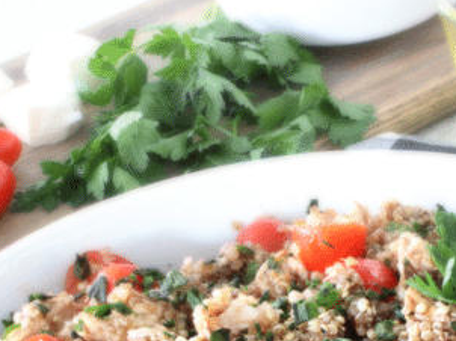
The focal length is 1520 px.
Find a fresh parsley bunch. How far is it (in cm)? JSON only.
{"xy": [194, 110], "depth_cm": 59.0}
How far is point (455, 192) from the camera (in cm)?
43.4
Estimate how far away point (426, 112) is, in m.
0.615
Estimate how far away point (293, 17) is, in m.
0.622
